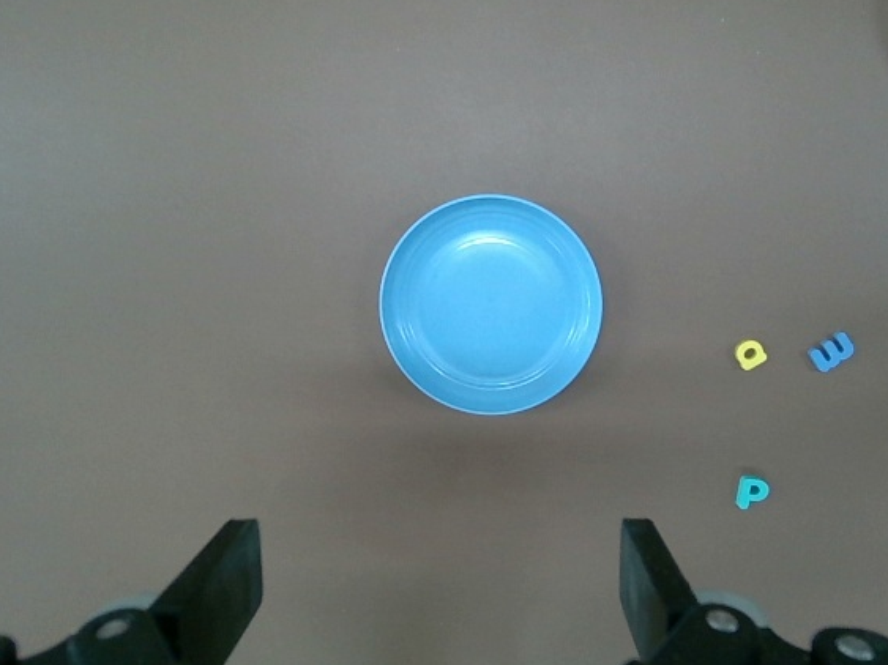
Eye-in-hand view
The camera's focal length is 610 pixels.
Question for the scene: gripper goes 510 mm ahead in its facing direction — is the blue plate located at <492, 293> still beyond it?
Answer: no
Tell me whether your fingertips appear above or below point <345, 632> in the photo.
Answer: above
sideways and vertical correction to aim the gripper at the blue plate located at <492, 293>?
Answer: right: 20 mm, then up: 34 mm
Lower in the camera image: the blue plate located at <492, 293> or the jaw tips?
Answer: the jaw tips
